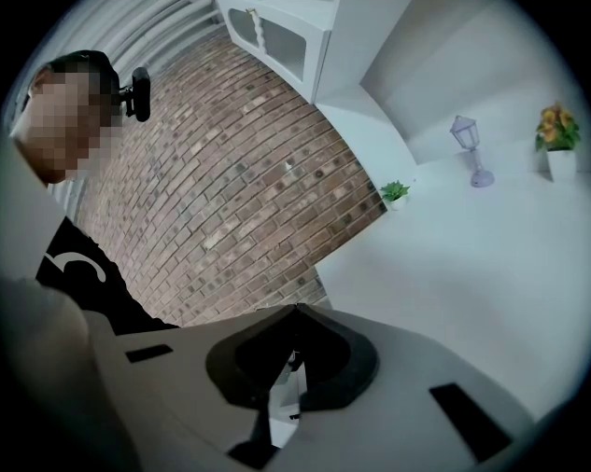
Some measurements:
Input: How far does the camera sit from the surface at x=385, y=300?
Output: 21.3 cm
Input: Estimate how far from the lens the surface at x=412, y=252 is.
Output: 25.5 cm
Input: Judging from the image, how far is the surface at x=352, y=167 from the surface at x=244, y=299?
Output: 83.4 cm
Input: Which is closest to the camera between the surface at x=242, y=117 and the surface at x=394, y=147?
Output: The surface at x=394, y=147
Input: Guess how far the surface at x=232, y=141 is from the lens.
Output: 54.1 cm
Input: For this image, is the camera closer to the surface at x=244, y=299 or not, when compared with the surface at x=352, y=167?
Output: No
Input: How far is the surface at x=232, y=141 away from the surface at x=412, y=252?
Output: 77.0 cm
